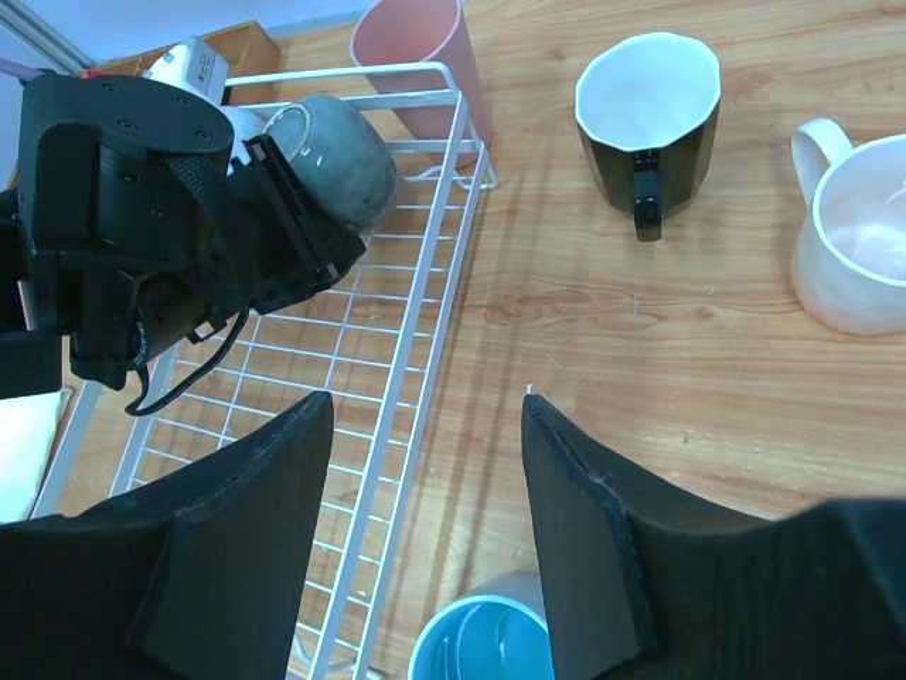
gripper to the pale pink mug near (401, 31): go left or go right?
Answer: Going by the photo, left.
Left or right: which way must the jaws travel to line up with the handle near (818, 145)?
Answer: Right!
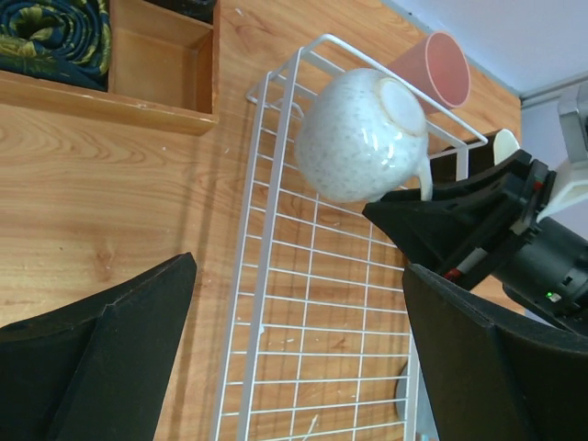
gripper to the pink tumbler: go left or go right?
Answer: Going by the photo, right.
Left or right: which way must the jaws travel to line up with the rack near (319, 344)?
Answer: Right!
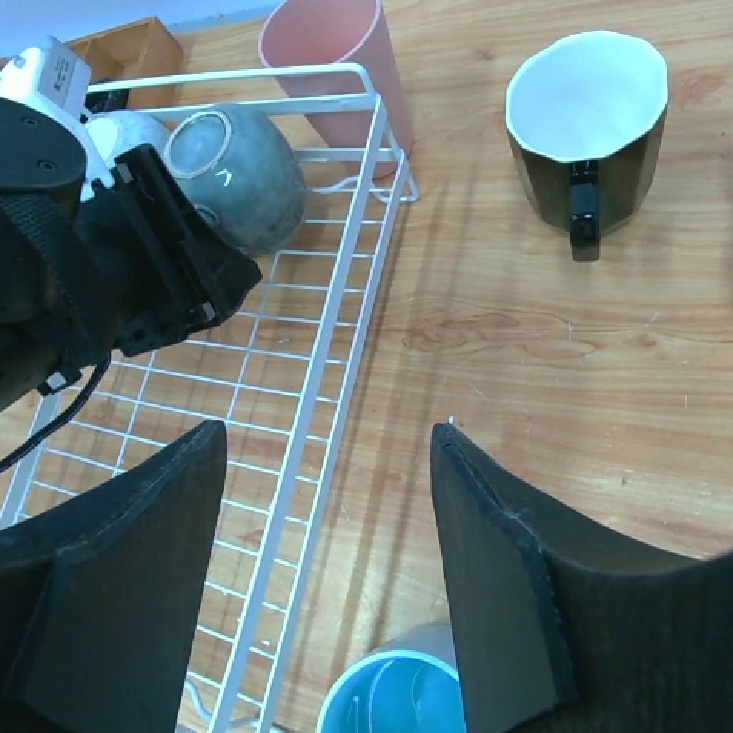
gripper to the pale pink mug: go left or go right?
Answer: Going by the photo, left.
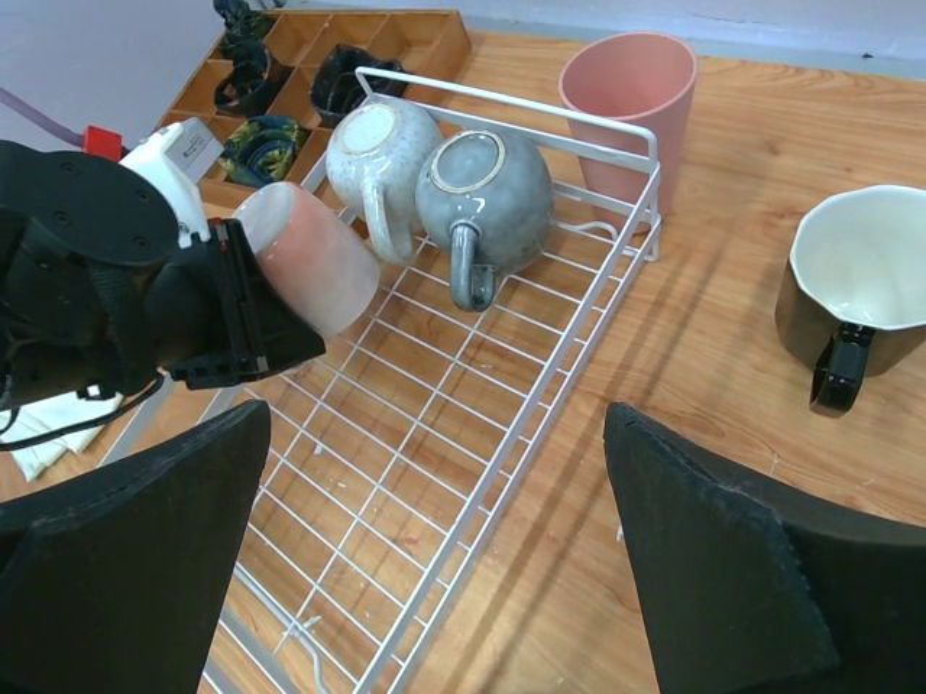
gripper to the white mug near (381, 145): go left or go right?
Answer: Going by the photo, left.
